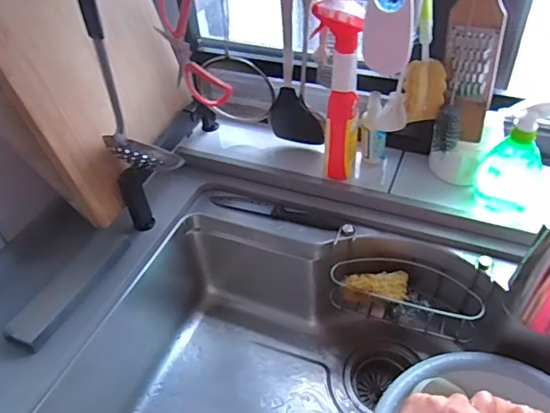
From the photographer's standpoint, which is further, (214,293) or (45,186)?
(214,293)

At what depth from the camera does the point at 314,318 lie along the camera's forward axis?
0.902 m

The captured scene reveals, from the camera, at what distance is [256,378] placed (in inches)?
33.42

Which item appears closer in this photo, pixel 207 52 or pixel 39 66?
pixel 39 66

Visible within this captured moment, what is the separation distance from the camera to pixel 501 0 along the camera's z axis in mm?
594

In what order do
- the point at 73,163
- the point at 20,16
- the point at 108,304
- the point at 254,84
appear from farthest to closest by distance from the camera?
the point at 254,84 > the point at 108,304 > the point at 73,163 > the point at 20,16

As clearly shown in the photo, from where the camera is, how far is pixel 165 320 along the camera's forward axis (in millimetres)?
881

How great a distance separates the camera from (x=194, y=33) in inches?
31.74

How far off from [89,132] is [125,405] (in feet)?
1.448

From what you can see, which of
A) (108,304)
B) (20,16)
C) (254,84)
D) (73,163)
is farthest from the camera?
(254,84)

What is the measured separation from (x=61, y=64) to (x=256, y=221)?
1.185 feet

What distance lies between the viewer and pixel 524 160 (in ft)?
2.281

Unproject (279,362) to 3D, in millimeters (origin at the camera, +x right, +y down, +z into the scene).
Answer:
(9, 273, 863)

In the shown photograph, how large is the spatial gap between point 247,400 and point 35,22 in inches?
25.00

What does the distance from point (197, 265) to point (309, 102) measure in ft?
1.155

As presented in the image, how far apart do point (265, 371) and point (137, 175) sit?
0.395 m

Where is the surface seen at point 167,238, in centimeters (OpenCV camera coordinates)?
(-17.4, 5.2, 80.7)

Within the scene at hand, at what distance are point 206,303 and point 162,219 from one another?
199mm

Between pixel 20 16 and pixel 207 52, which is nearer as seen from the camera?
pixel 20 16

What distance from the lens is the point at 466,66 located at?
0.649 m

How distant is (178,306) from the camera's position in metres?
0.897

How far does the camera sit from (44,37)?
24.64 inches

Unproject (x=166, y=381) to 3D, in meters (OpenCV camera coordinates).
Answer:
(-0.180, 0.292, 0.836)
